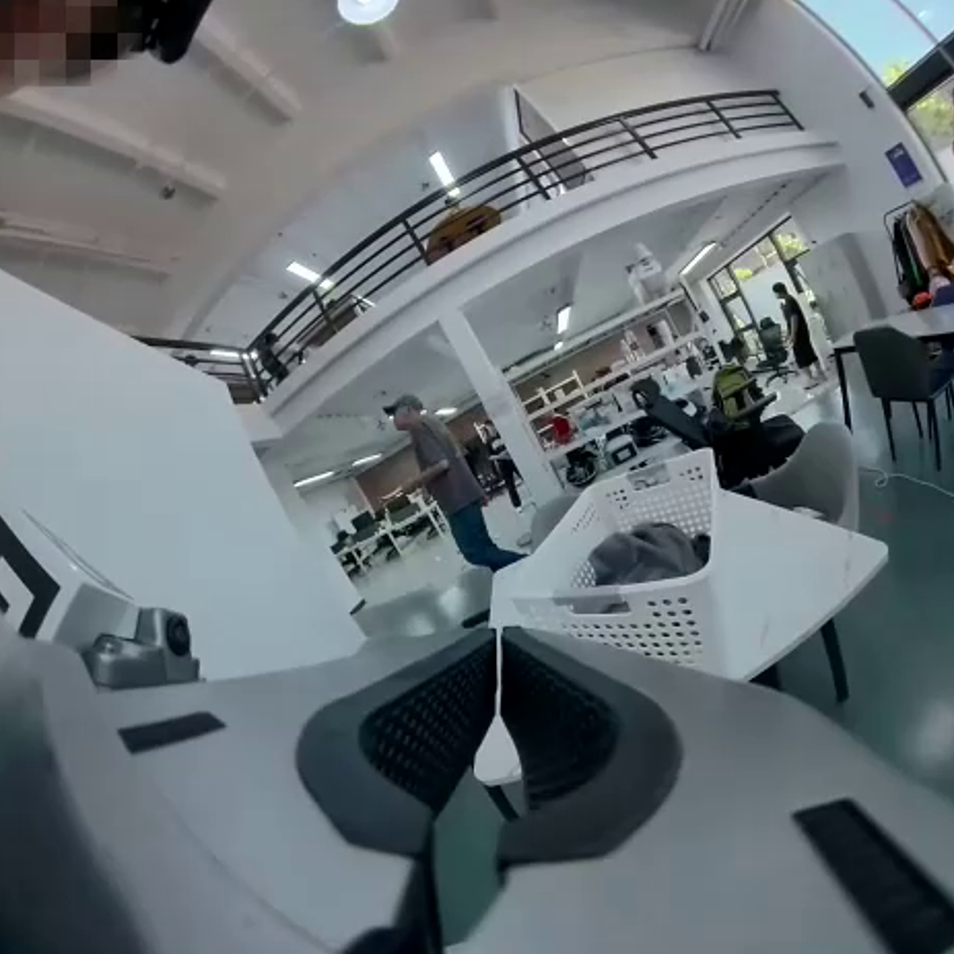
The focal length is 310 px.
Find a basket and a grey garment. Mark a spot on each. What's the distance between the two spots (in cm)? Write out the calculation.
Basket: at (666, 621), depth ≈ 28.4 cm
Grey garment: at (654, 551), depth ≈ 40.9 cm
Difference across the image ≈ 6.3 cm
Depth difference = 40.9 - 28.4 = 12.5 cm
Total distance = √(difference across the image² + depth difference²) = √(6.3² + 12.5²) = 14.0 cm
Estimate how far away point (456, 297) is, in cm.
277.0
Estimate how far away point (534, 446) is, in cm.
302.2
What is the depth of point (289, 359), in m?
3.458
